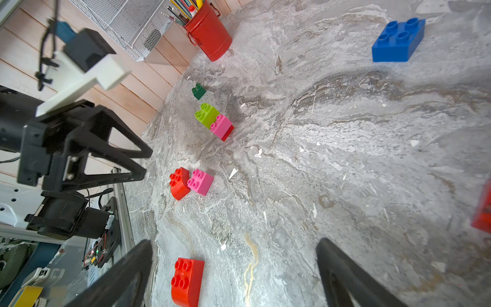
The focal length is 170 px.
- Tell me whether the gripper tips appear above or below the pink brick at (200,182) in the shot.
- Below
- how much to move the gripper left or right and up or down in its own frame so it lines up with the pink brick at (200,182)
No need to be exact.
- Left 6cm, down 8cm
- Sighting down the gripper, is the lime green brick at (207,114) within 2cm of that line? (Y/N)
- N
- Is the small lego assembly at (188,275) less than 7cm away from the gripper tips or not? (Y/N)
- N
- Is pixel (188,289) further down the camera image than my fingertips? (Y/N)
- Y
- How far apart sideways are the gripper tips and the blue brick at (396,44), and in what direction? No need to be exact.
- Right 17cm
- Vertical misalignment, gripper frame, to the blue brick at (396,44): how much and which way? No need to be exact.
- Up 10cm
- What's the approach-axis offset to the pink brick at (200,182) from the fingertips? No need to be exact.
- 16cm
